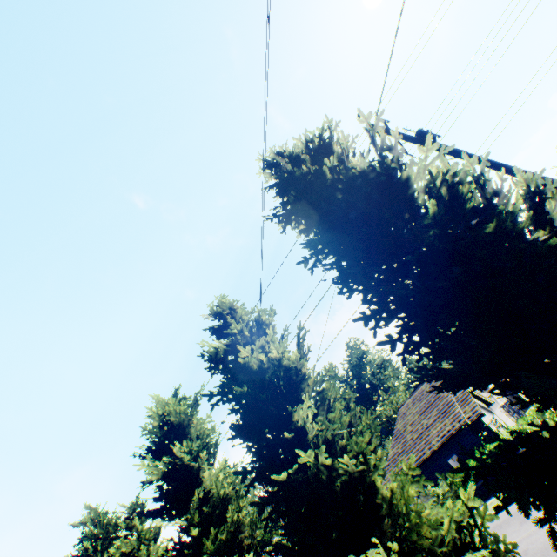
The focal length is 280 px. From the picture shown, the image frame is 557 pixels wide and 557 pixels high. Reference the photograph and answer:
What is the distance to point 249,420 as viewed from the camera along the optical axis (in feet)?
24.3

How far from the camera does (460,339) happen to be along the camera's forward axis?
492cm

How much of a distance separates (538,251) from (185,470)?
1166 centimetres

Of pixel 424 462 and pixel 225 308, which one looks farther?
pixel 424 462

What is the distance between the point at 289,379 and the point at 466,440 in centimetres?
2148

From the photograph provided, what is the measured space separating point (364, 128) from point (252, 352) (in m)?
6.64

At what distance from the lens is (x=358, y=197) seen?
5875 mm

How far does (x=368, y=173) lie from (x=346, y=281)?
2516 millimetres

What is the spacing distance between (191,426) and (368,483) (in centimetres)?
798

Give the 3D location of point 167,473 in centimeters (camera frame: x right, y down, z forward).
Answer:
(-390, 684, 980)

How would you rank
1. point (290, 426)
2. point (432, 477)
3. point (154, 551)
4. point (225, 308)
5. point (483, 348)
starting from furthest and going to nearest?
point (432, 477) > point (154, 551) > point (225, 308) > point (290, 426) > point (483, 348)

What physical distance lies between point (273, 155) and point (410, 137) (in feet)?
14.3

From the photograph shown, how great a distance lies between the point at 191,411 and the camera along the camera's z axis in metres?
11.7

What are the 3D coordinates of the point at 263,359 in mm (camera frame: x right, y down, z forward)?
(-405, 2139, 7398)

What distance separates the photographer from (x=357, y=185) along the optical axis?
5719 mm

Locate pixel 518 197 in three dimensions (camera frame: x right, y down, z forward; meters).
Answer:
(4.60, -1.55, 5.35)

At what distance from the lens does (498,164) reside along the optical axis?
23.3 feet

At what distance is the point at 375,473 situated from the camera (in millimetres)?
5848

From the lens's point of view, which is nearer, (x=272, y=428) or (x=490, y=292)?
(x=490, y=292)

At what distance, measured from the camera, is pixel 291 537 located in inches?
238

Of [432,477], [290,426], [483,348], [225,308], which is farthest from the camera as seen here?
[432,477]

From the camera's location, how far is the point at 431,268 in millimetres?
4770

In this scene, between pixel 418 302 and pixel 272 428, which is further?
pixel 272 428
